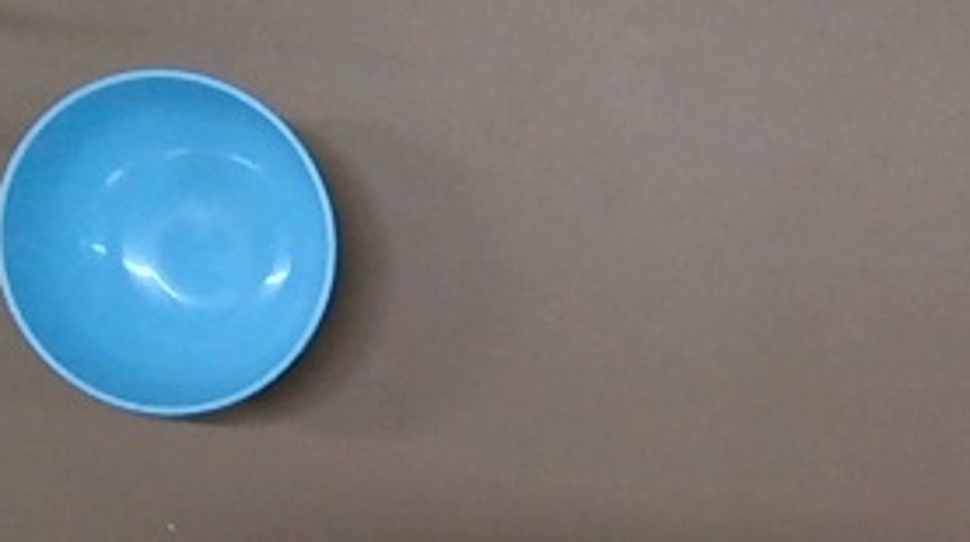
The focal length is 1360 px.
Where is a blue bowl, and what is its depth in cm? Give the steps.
Location: (159, 215)
Edges: (164, 71), (164, 414)
Span in the image = 414 − 71 = 343 px
True span ≈ 13.5 cm
Distance from the camera = focal length × true span ÷ span in the image = 1360 × 13.5 ÷ 343 = 53.5 cm
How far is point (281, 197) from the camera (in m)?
0.56
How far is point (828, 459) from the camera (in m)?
0.59
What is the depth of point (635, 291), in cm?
58.2
